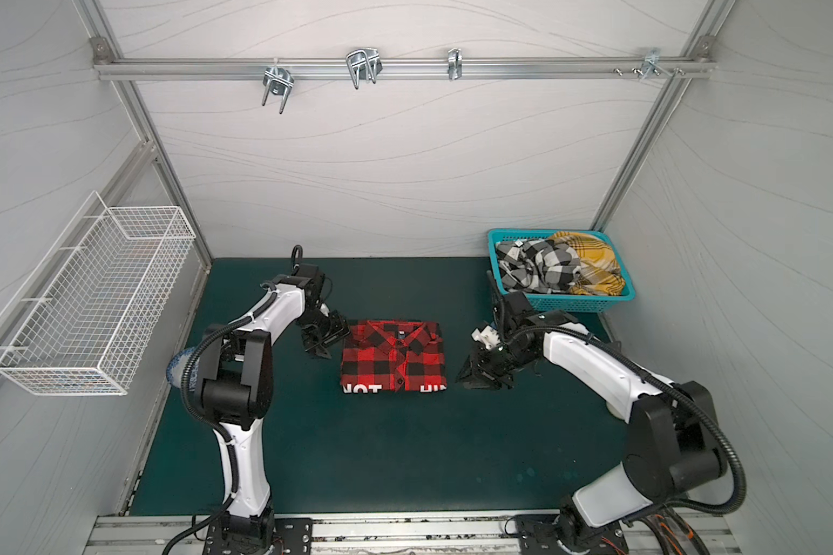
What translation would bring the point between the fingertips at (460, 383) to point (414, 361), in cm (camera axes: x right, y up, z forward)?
-9.2, 2.8, 10.6
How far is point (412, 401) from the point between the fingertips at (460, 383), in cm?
14.7
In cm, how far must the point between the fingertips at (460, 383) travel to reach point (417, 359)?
15.2
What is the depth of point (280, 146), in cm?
98.6
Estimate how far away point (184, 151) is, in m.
0.996
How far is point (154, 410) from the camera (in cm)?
97.4
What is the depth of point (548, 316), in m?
0.664
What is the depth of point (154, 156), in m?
0.962
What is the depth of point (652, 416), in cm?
44.8
